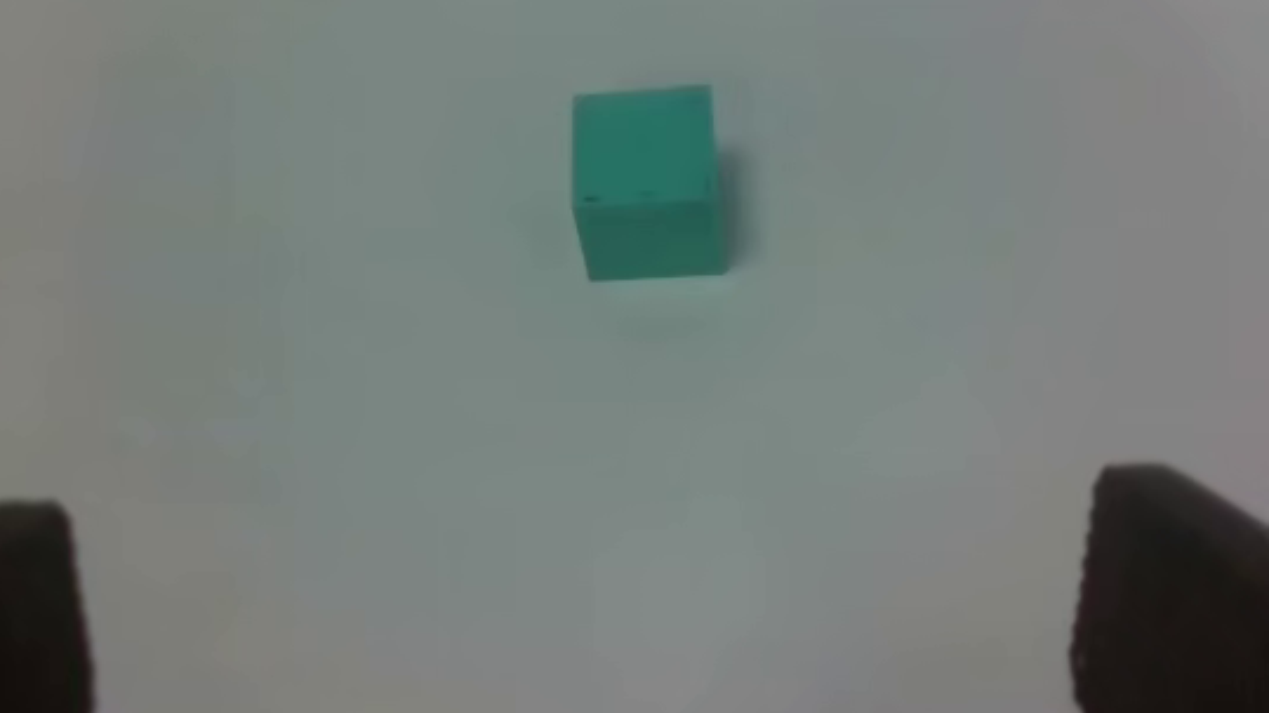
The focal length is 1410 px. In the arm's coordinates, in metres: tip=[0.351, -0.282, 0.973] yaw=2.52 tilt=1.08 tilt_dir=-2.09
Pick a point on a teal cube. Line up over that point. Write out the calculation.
Teal cube: pixel (650, 184)
Where the gripper would land: below the picture
Gap right in the picture ≈ -0.003 m
Gap up in the picture ≈ 0.196 m
Picture right, in the arm's axes = (cos(yaw), sin(yaw)) = (cos(2.52), sin(2.52)) = (-0.813, 0.582)
Picture up, in the arm's axes = (-sin(yaw), cos(yaw)) = (-0.582, -0.813)
Move = gap right × picture right + gap up × picture up = -0.003 × (-0.813, 0.582) + 0.196 × (-0.582, -0.813) = (-0.112, -0.161) m
Target = tip + move = (0.351, -0.282) + (-0.112, -0.161) = (0.239, -0.443) m
Length of the move = √((-0.112)² + (-0.161)²) = 0.196 m
Already lined up (within 0.02 m)? 0.196 ≥ 0.02, so no
